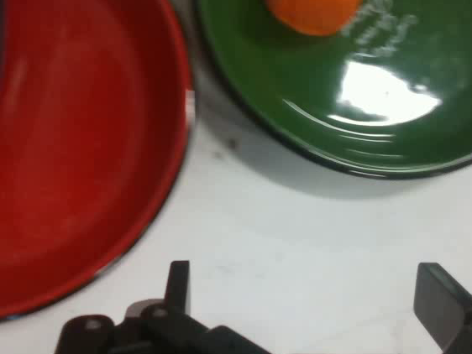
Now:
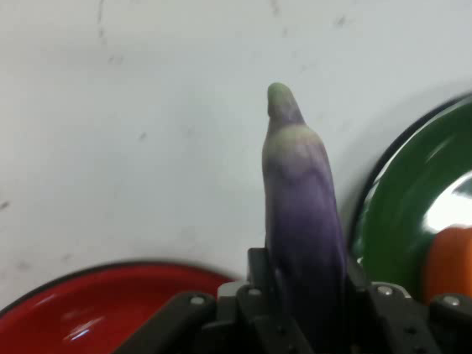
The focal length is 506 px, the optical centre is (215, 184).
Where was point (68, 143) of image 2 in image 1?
out of view
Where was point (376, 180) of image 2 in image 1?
out of view
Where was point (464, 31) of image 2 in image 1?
out of view
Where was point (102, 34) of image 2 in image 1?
out of view
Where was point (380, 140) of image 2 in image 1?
out of view
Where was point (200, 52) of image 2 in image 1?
out of view
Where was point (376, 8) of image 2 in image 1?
out of view
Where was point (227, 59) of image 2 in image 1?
out of view
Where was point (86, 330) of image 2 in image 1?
out of view
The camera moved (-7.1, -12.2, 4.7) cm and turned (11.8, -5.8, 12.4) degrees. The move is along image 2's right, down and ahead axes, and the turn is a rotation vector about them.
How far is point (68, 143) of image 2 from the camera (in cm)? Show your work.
Match in image 1: out of view, so can't triangulate
Depth by eye ~ 32.6 cm
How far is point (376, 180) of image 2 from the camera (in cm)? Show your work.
Match in image 1: out of view, so can't triangulate
Depth by eye ~ 27.3 cm
